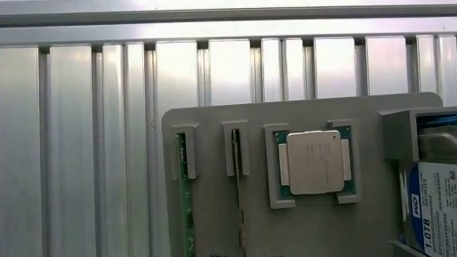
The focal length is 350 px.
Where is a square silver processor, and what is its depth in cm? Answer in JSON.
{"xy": [314, 150], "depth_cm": 24.1}
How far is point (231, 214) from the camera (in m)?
0.25
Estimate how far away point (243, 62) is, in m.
0.26
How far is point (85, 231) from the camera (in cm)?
25.7
